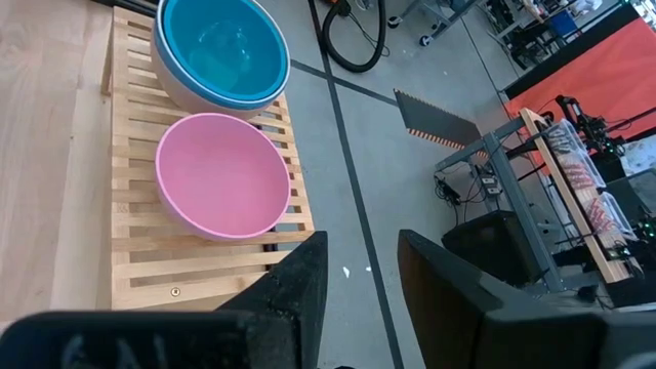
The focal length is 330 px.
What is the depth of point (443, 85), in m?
3.677
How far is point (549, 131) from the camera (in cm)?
220.3
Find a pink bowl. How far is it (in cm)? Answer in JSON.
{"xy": [219, 164], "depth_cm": 38.0}
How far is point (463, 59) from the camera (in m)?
4.472
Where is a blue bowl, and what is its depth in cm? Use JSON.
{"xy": [219, 41], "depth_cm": 44.5}
